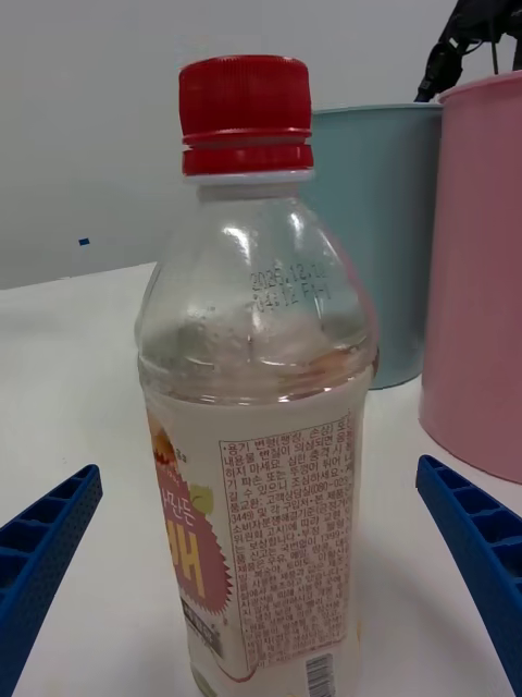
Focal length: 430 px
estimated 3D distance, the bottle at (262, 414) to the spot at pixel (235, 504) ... 2.6 cm
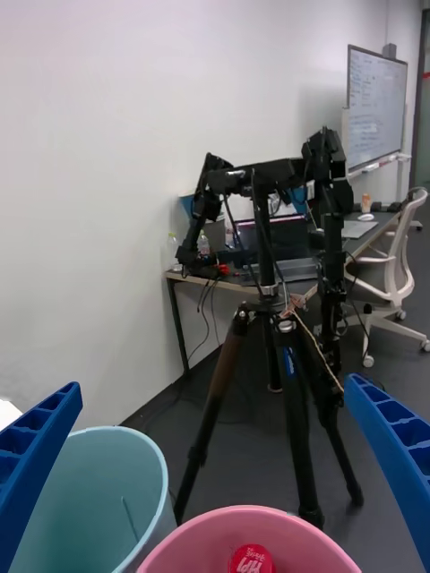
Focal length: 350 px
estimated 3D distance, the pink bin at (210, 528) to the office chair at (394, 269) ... 193.1 cm
